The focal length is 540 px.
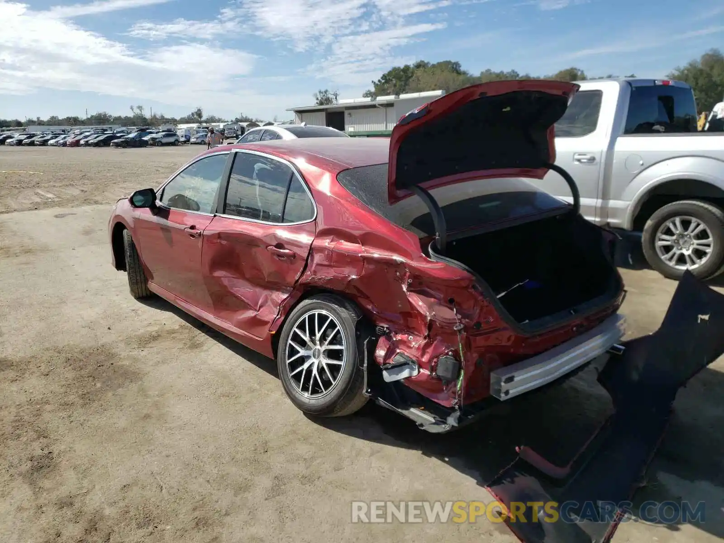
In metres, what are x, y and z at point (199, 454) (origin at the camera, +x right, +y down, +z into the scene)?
(-0.96, 1.08, 3.17)

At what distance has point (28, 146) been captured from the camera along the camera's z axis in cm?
5694

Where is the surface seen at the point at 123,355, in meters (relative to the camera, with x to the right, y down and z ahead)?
(-1.98, 0.70, 4.46)

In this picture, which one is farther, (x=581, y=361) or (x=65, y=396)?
(x=65, y=396)

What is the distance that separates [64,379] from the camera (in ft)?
13.3

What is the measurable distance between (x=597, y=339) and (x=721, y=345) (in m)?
0.85

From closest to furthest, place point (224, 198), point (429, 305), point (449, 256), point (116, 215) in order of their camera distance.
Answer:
point (429, 305)
point (449, 256)
point (224, 198)
point (116, 215)

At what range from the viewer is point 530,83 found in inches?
117

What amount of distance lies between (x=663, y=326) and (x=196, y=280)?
3464mm

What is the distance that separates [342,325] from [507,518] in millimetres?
1301

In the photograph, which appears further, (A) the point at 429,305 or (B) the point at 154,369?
(B) the point at 154,369

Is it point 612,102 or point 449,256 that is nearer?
point 449,256

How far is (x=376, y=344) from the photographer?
9.90 feet

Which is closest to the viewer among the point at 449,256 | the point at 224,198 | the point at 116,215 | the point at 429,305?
the point at 429,305

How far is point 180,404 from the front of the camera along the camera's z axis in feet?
12.2

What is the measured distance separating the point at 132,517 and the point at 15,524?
551 millimetres

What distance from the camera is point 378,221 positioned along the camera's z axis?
3.04 m

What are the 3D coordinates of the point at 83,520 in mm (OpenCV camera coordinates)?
(-1373, 1228, 2656)

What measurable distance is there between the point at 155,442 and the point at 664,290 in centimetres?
530

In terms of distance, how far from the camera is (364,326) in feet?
10.1

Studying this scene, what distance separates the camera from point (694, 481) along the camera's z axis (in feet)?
9.45

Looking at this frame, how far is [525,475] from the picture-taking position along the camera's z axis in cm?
276

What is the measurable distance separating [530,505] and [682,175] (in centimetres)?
466
